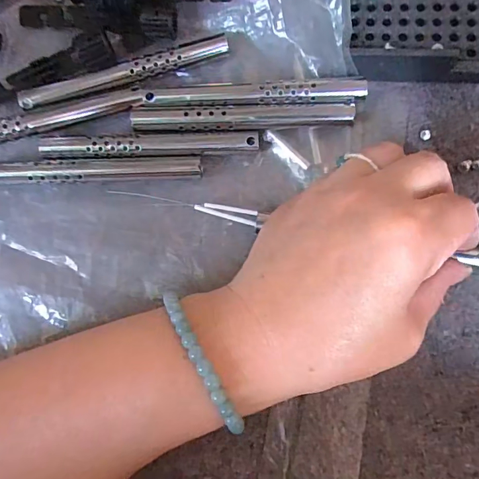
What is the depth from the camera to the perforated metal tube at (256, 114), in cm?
20.5
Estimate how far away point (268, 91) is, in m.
0.199
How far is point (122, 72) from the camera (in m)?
0.206
